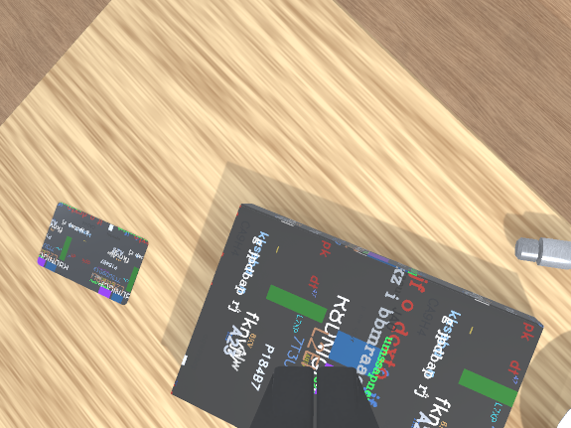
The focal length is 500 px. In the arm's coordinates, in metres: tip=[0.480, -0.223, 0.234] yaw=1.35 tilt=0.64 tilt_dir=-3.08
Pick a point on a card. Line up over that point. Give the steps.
Card: pixel (92, 252)
Spot straight below the gripper: (385, 268)
Error right in the image ~ -0.230 m
Error up in the image ~ 0.003 m
Image right, in the arm's axes = (cos(yaw), sin(yaw)) = (cos(1.35), sin(1.35)) = (0.219, 0.976)
Image up, in the arm's axes = (-sin(yaw), cos(yaw)) = (-0.976, 0.219)
Move = error right * image right + error up * image up = -0.230 * (0.219, 0.976) + 0.003 * (-0.976, 0.219) = (-0.053, -0.224) m
Target = tip + move = (0.480, -0.223) + (-0.053, -0.224) = (0.427, -0.447) m
Length of the move = sqrt((-0.053)**2 + (-0.224)**2) = 0.230 m
Lined up already (within 0.02 m)? 0.230 >= 0.02, so no
